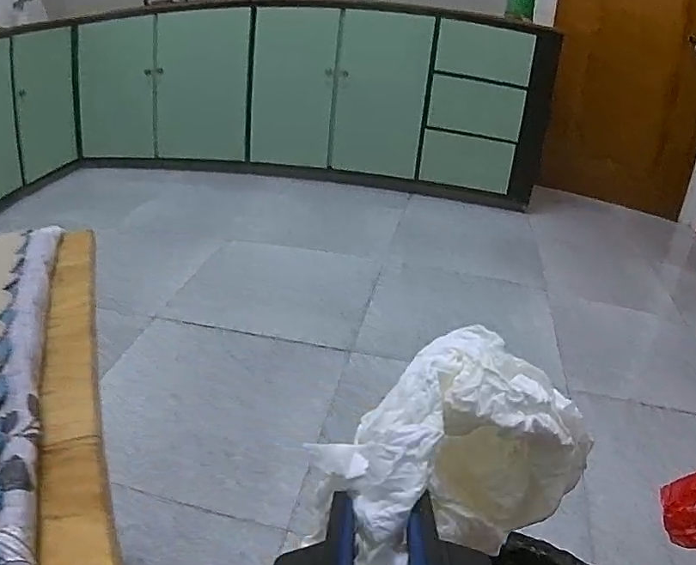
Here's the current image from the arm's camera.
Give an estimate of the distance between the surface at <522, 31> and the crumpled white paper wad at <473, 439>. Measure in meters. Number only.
2.00

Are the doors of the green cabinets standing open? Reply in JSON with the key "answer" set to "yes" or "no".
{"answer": "no"}

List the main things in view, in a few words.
green cabinets, brown door, grey tiled floor, crumpled white wad, red object, mattress or bedding edge, gripper

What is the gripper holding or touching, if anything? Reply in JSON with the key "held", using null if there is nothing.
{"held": "crumpled white paper-like or cloth-like material"}

